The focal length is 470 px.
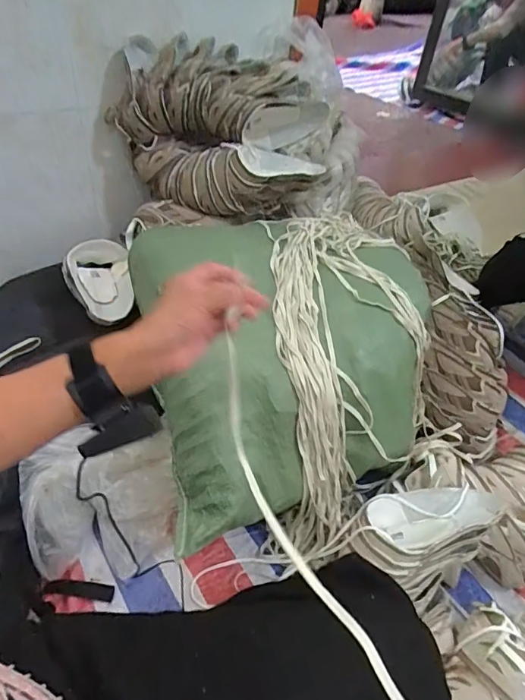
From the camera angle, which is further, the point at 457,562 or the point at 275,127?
the point at 275,127

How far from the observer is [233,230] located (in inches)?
38.70

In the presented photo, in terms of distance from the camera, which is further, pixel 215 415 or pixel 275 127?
pixel 275 127

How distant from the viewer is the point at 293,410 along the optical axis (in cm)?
72.8

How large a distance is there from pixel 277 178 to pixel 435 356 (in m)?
0.515

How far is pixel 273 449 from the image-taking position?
28.77 inches

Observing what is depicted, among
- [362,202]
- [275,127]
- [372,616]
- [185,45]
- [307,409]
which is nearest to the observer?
[372,616]

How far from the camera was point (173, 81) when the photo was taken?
0.994 m

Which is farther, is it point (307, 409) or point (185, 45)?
point (185, 45)

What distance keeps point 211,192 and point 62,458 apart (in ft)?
2.268

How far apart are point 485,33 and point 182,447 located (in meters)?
2.508

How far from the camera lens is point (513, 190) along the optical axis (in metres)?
1.646

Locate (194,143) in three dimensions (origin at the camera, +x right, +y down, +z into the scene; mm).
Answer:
(-161, -487, 1103)

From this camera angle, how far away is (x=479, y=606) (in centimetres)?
69.7

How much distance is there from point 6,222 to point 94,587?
899 mm

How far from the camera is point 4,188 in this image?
3.626 feet

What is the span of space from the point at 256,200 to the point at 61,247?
1.814 feet

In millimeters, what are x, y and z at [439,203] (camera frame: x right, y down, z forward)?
(532, -438, 1401)

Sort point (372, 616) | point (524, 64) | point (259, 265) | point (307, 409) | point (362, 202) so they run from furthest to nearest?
1. point (524, 64)
2. point (362, 202)
3. point (259, 265)
4. point (307, 409)
5. point (372, 616)

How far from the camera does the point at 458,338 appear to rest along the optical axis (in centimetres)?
91.6

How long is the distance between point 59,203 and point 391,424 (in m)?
0.955

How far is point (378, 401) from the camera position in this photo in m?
0.738

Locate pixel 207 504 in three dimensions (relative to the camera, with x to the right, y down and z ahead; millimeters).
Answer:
(-83, 232, 701)
